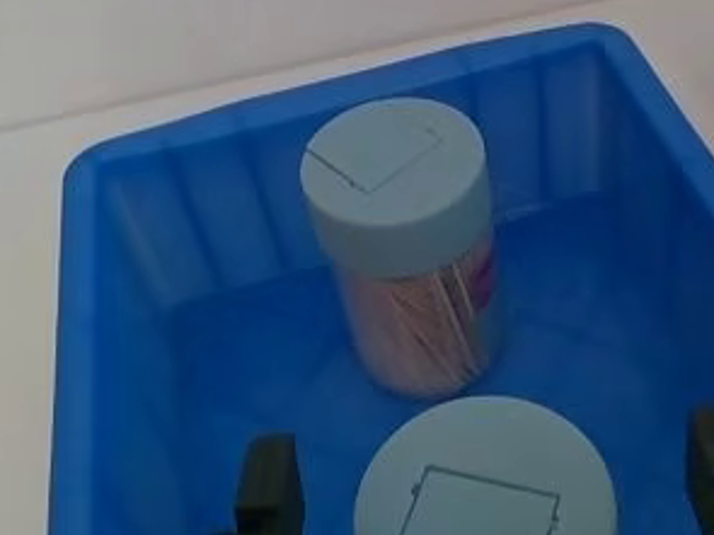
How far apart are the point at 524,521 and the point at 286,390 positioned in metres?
0.14

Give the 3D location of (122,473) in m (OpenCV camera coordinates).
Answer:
(-0.053, 0.046, 0.233)

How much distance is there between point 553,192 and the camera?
0.33 meters

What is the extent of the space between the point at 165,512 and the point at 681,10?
11.76 inches

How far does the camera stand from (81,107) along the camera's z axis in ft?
1.35

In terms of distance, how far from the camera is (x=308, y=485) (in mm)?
280

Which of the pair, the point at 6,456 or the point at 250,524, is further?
the point at 6,456

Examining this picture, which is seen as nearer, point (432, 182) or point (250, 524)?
point (250, 524)

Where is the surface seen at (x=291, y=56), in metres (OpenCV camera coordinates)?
(-0.028, -0.091, 0.412)

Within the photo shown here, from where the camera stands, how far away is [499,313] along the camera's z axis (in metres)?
0.28

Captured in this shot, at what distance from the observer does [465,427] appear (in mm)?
176

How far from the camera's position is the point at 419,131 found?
0.807 feet

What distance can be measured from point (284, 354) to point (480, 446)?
0.467ft

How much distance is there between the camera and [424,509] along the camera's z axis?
0.17 meters

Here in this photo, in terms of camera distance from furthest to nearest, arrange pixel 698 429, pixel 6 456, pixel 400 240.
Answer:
pixel 6 456 > pixel 400 240 > pixel 698 429

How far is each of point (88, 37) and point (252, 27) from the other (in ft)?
0.21

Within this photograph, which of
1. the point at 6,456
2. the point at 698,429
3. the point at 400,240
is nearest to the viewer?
the point at 698,429

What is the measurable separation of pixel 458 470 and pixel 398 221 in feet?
0.24

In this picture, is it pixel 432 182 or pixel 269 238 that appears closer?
pixel 432 182

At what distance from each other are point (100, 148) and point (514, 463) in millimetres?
165

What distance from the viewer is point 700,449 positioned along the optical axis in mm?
166

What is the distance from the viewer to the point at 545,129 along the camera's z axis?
0.31 meters

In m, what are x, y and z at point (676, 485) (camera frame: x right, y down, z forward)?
(0.087, 0.059, 0.262)
